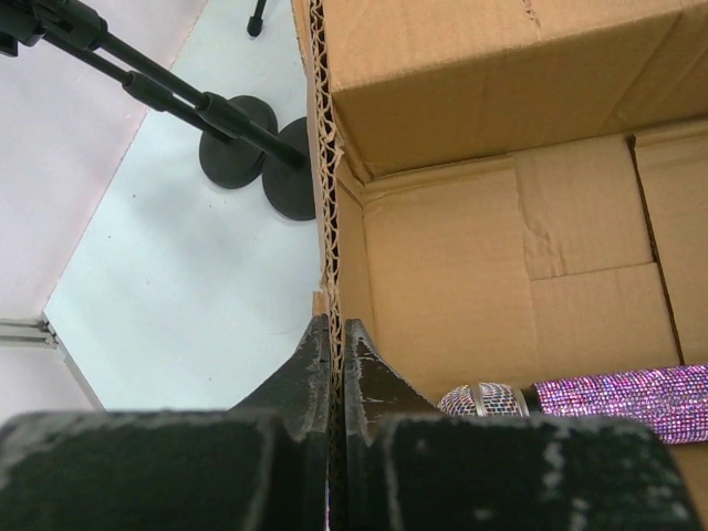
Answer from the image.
<question>Range to the spot at pixel (x=285, y=251)? Tell me briefly.</question>
<answer>From the viewpoint of this photo, the spot at pixel (x=285, y=251) is 49.5cm away.</answer>
<question>Range to the spot at pixel (x=139, y=409)? Tell me briefly.</question>
<answer>From the viewpoint of this photo, the spot at pixel (x=139, y=409) is 56.3cm away.</answer>
<question>Range to the spot at pixel (x=118, y=295)? Tell me briefly.</question>
<answer>From the viewpoint of this photo, the spot at pixel (x=118, y=295) is 62.0cm away.</answer>
<question>Range to the spot at pixel (x=18, y=84)? Tell me briefly.</question>
<answer>From the viewpoint of this photo, the spot at pixel (x=18, y=84) is 55.5cm away.</answer>
<question>Range to the spot at pixel (x=79, y=159)? Tell me briefly.</question>
<answer>From the viewpoint of this photo, the spot at pixel (x=79, y=159) is 64.8cm away.</answer>
<question>Range to the spot at pixel (x=144, y=353)? Tell me briefly.</question>
<answer>From the viewpoint of this photo, the spot at pixel (x=144, y=353) is 57.6cm away.</answer>
